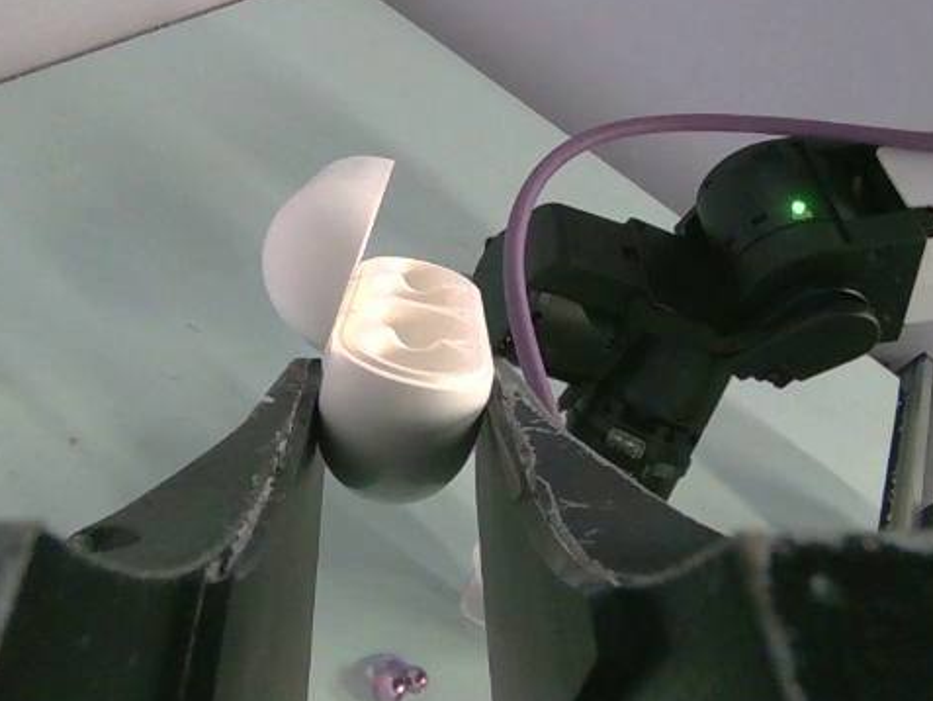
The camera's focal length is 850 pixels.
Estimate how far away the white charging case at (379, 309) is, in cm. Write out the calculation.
Real span ≈ 5.0 cm
Edges: (331, 165), (439, 488)
Span in the image = √((439 - 331)² + (488 - 165)²) = 341 px
Depth = focal length × real span / span in the image = 850 × 5.0 / 341 = 12.5 cm
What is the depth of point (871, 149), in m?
0.326
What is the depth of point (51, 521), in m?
0.412
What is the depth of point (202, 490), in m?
0.087
